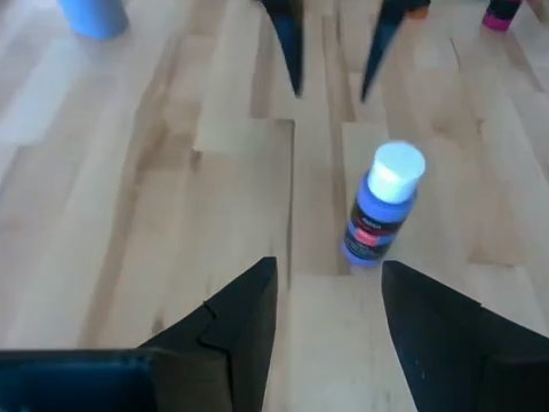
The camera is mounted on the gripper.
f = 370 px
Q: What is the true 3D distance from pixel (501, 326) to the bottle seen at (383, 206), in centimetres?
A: Around 14.1 centimeters.
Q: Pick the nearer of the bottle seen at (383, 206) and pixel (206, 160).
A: The bottle seen at (383, 206).
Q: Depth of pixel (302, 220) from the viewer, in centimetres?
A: Around 28.6 centimeters.
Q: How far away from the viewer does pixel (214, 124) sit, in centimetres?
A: Around 34.4 centimeters.
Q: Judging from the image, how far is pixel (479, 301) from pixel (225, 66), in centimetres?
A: Around 32.0 centimeters.
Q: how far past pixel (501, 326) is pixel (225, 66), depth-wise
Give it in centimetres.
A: Around 32.7 centimeters.
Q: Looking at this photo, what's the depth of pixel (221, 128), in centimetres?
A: Around 34.0 centimeters.
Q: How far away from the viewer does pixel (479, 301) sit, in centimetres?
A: Around 24.9 centimeters.
